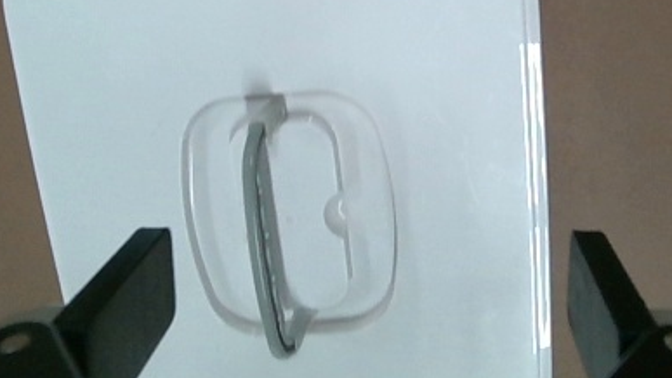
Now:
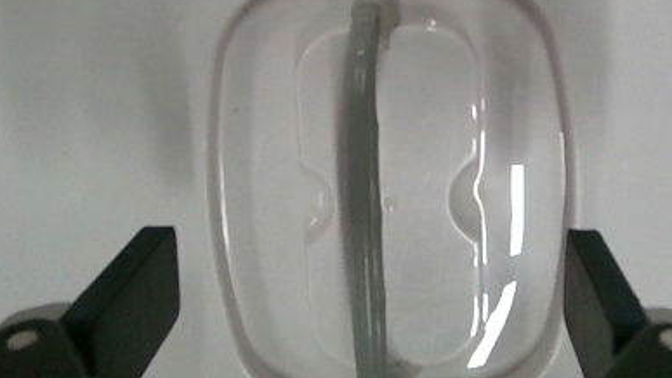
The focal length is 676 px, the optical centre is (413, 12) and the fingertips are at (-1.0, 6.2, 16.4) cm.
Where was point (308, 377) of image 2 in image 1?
[250, 316]
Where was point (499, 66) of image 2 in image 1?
[349, 141]
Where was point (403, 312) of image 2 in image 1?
[303, 280]
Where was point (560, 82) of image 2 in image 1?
[383, 150]
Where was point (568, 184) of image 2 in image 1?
[393, 205]
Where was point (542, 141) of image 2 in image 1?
[377, 182]
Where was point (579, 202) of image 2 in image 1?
[400, 215]
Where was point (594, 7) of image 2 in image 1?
[399, 108]
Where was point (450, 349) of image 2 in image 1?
[333, 299]
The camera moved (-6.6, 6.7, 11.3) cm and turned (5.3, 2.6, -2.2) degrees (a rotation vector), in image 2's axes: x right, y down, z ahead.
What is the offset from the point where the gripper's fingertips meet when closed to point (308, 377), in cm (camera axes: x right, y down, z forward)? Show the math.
Match in image 1: (250, 316)
Lens distortion: small
Corrected for the turn = (250, 316) rotated by (-5.3, -2.6, 2.2) degrees = (195, 392)
Parallax in x = 195 - 308 = -113 px
Pixels from centre = 195 - 413 = -218 px
Depth = (focal length × move right - pixels from centre × move ahead) / parallax = (676 × (-6.6) - (-218) × 11.3) / (-113) = (-4461.6 - (-2463.4)) / (-113) = -1998.2 / (-113) = 17.7 cm
Right of the camera ≈ -2.8 cm
Down from the camera ≈ 9.7 cm
From the fingertips = (right, down, depth) - fingertips = (-2.8, 9.7, 17.7) - (-1.0, 6.2, 16.4) = (-1.8, 3.5, 1.3) cm
Between the fingers? no
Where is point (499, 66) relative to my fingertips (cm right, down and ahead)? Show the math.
Match in image 1: (349, 141)
Lens distortion: small
Corrected for the turn = (349, 141) rotated by (-5.3, -2.6, 2.2) degrees = (310, 205)
Parallax in x = 310 - 499 = -189 px
Pixels from centre = 310 - 413 = -103 px
Depth = (focal length × move right - pixels from centre × move ahead) / parallax = (676 × (-6.6) - (-103) × 11.3) / (-189) = (-4461.6 - (-1163.9)) / (-189) = -3297.7 / (-189) = 17.4 cm
Right of the camera = (x - centre x) × depth / focal length = (499 - 413) × 17.4 / 676 = 2.2 cm
Down from the camera = (y - centre y) × depth / focal length = (66 - 12) × 17.4 / 676 = 1.4 cm
From the fingertips = (right, down, depth) - fingertips = (2.2, 1.4, 17.4) - (-1.0, 6.2, 16.4) = (3.2, -4.8, 1.0) cm
Between the fingers? no
